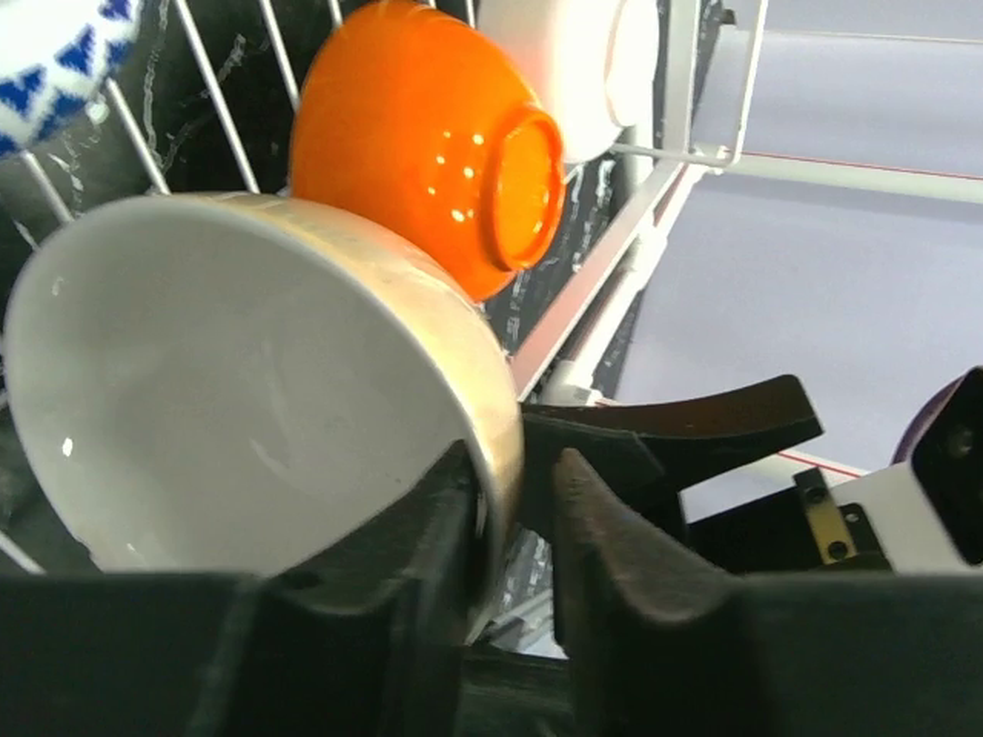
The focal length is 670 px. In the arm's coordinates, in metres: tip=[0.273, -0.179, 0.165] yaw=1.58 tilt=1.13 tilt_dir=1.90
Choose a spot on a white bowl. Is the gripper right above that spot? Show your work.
White bowl: at (0, 65)
Where the gripper would land: (380, 409)
Offset right in the picture ≈ -0.042 m
Offset up in the picture ≈ 0.081 m
Picture right, in the arm's axes = (cos(yaw), sin(yaw)) = (cos(1.58), sin(1.58)) = (-0.009, 1.000)
Picture up, in the arm's axes = (-sin(yaw), cos(yaw)) = (-1.000, -0.009)
Move = offset right × picture right + offset up × picture up = -0.042 × (-0.009, 1.000) + 0.081 × (-1.000, -0.009) = (-0.081, -0.043) m
Goal = tip + move = (0.273, -0.179) + (-0.081, -0.043) = (0.192, -0.222) m
Length of the move = √((-0.081)² + (-0.043)²) = 0.092 m
Lined up (within 0.02 m)? 0.092 ≥ 0.02, so no
